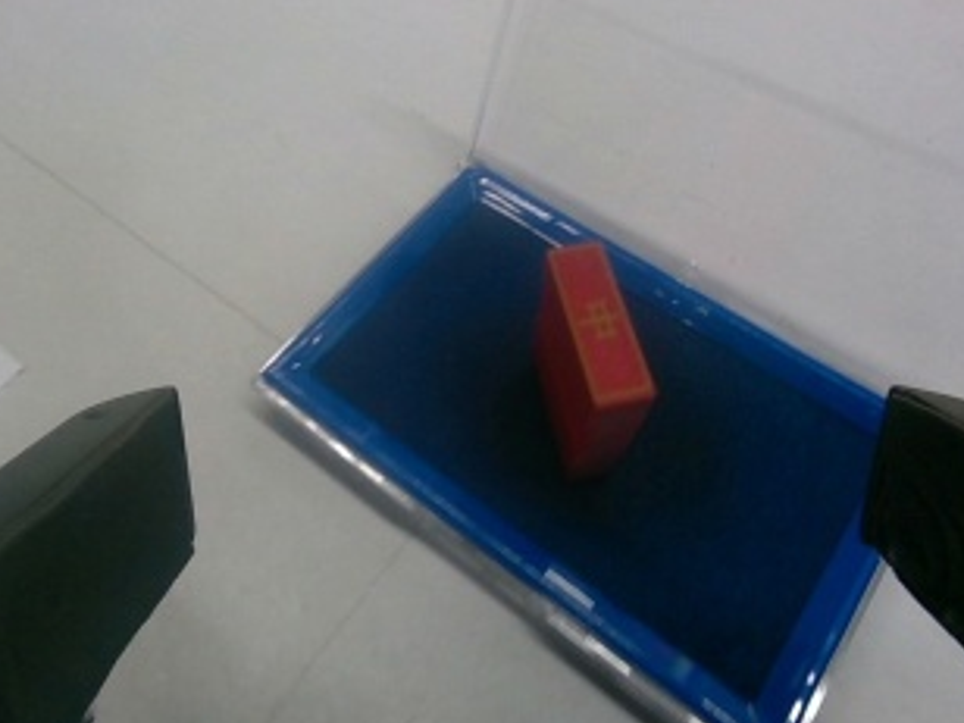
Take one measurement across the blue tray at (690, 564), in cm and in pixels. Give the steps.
Physical span ≈ 13.3 cm
Edge pixels: (390, 246), (850, 623)
Span in the image = √((850 − 390)² + (623 − 246)²) = 595 px
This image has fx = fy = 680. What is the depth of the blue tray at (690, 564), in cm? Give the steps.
Depth = focal length × physical span / span in the image = 680 × 13.3 / 595 = 15.2 cm
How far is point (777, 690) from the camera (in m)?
0.130
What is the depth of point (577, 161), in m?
0.211
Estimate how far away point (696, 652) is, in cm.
13.3
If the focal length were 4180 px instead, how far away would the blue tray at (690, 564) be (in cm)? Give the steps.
Depth = focal length × physical span / span in the image = 4180 × 13.3 / 595 = 93.4 cm
